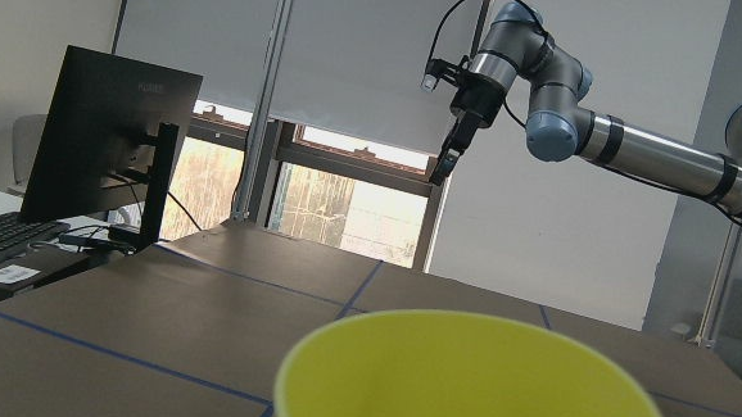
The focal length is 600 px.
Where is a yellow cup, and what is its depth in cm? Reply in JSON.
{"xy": [405, 385], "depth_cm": 14.9}
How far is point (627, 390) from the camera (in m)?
0.13
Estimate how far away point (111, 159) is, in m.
1.15
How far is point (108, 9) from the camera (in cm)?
270.2
